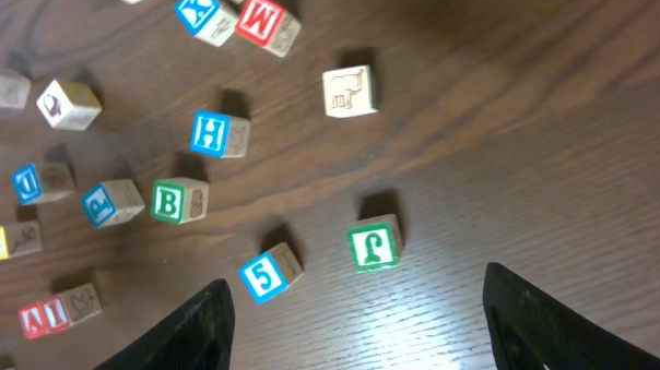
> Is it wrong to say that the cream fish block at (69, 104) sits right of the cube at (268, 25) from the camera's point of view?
Yes
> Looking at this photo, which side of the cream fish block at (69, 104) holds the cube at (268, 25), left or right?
Right
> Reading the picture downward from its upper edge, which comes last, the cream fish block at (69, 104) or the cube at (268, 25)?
The cream fish block
